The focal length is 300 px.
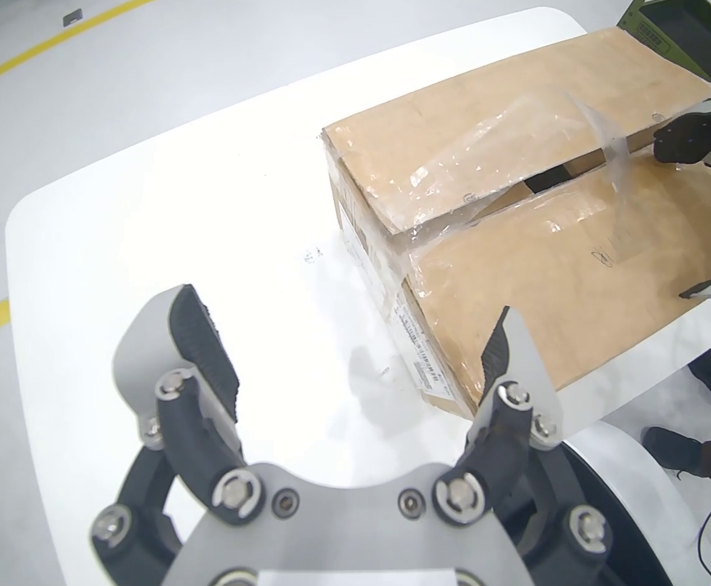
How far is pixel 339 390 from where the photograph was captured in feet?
1.11

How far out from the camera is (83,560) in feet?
0.95

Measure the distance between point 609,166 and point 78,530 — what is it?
628 millimetres

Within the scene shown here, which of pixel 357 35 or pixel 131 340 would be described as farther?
pixel 357 35

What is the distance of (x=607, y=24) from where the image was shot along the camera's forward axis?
133.3cm

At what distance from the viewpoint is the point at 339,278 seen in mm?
371

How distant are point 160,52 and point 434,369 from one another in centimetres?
187.4

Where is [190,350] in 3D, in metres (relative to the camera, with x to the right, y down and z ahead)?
(-0.049, 0.017, 0.086)

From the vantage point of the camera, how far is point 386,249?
0.665 feet

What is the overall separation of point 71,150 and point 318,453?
163.5 cm

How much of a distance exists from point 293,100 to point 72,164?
131.0 centimetres

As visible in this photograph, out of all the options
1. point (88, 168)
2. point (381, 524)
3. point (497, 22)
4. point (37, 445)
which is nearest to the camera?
point (381, 524)

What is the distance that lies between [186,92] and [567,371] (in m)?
1.64

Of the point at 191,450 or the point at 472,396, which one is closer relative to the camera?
the point at 191,450

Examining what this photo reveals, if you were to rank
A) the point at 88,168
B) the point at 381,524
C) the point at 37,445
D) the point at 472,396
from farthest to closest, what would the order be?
the point at 88,168 → the point at 37,445 → the point at 472,396 → the point at 381,524

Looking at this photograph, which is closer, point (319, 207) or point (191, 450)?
point (191, 450)

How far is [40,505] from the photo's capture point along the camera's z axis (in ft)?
1.00

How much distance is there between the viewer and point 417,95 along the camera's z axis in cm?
23.5

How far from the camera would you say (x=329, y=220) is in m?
0.39

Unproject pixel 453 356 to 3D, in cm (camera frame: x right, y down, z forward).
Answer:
(5.9, 3.8, 17.9)

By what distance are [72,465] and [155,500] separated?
1.321 ft

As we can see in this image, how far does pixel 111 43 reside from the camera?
132.5 cm

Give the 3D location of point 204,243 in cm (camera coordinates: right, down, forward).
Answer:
(-19.9, -6.5, 38.7)
